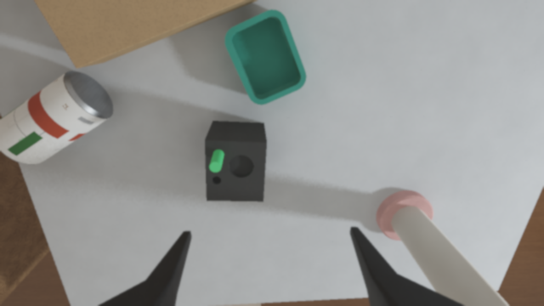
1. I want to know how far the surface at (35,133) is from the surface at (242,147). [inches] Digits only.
9
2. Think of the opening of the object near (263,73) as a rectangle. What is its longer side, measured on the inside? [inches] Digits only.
3
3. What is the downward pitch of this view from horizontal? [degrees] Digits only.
67
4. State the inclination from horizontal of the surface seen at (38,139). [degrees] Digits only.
21
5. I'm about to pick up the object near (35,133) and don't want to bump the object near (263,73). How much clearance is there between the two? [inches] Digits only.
7
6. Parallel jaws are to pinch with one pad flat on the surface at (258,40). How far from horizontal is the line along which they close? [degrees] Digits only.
90
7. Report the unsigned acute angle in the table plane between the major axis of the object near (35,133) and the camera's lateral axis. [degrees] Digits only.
31
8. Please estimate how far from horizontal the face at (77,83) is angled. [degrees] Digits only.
90
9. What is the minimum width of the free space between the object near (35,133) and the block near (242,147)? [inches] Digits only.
5
